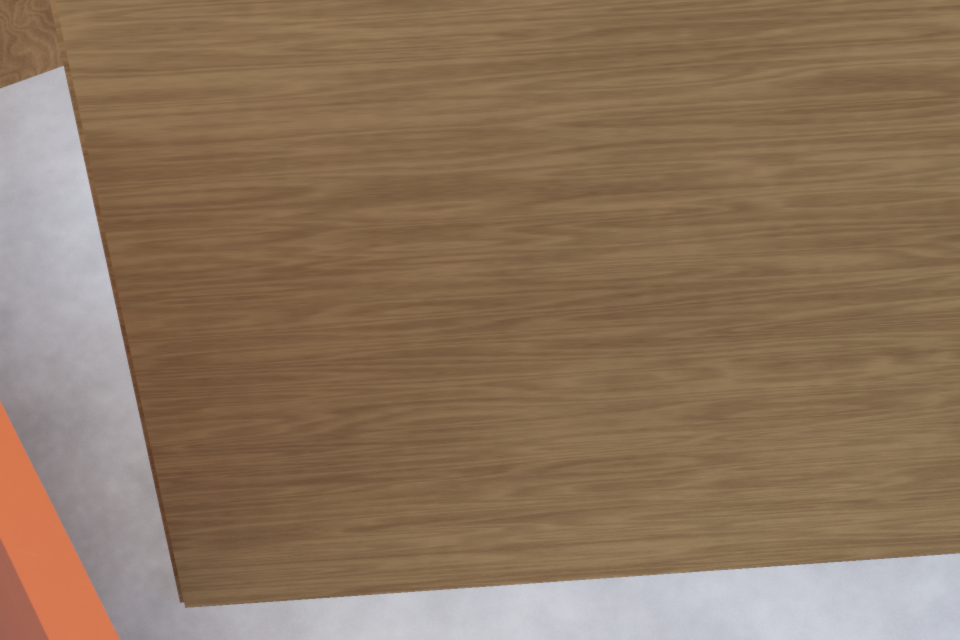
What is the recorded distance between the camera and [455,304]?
0.952m

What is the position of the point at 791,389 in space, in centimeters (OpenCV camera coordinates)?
(15.5, 3.5, 102.5)

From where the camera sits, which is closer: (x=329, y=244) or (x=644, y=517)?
(x=329, y=244)

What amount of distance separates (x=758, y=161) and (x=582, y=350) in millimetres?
144

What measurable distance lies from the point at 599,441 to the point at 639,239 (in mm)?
155

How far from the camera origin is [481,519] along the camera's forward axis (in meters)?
1.093

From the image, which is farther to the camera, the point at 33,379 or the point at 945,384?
the point at 33,379

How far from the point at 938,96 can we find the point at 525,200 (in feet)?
0.594

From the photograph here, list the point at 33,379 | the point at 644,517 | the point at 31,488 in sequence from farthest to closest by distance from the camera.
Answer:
the point at 33,379
the point at 644,517
the point at 31,488

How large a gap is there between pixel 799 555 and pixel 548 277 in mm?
294

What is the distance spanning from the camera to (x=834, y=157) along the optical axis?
0.894 metres

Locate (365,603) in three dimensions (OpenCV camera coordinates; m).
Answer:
(-0.063, 0.157, 1.140)

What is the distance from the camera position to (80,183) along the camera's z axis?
1.337m

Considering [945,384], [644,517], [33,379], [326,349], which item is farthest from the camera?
[33,379]

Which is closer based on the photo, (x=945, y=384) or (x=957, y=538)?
(x=945, y=384)

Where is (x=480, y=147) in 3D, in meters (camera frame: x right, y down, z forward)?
(0.000, -0.073, 0.871)

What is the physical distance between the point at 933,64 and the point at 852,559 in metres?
0.386

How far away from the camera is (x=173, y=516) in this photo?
1068 millimetres

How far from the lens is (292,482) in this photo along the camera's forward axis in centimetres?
105.2

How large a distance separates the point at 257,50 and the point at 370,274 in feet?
0.482

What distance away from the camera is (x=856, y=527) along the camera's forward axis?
3.708 feet

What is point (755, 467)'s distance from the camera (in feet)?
3.531

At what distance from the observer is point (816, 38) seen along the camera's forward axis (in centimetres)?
83.8
